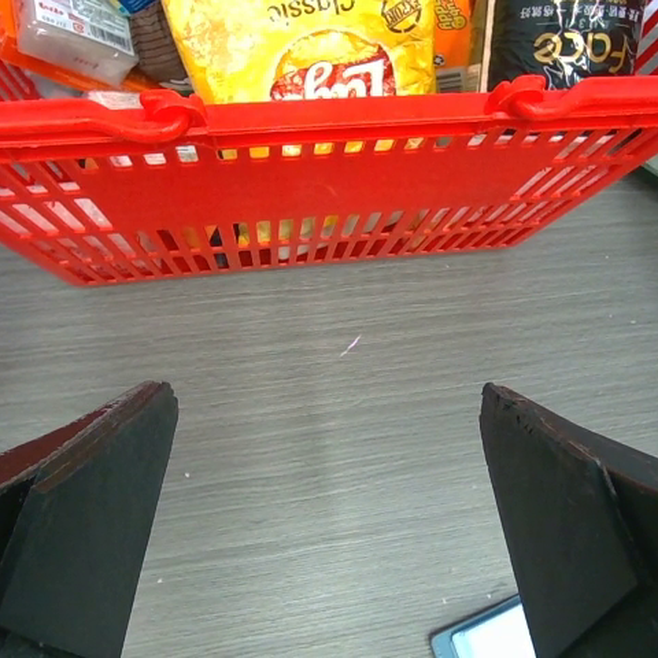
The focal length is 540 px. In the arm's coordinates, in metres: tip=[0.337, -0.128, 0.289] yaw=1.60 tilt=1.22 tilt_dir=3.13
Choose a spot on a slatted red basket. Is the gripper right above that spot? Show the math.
Slatted red basket: pixel (309, 165)
Going straight down, the gripper lands at: (288, 476)
Offset right in the picture ≈ -0.001 m
Offset up in the picture ≈ 0.139 m
Picture right, in the arm's axes = (cos(yaw), sin(yaw)) = (cos(1.60), sin(1.60)) = (-0.029, 1.000)
Picture up, in the arm's axes = (-sin(yaw), cos(yaw)) = (-1.000, -0.029)
Move = offset right × picture right + offset up × picture up = -0.001 × (-0.029, 1.000) + 0.139 × (-1.000, -0.029) = (-0.139, -0.005) m
Goal = tip + move = (0.337, -0.128) + (-0.139, -0.005) = (0.198, -0.133) m
Distance to move = √((-0.139)² + (-0.005)²) = 0.139 m
Lined up (within 0.02 m)? 0.139 ≥ 0.02, so no
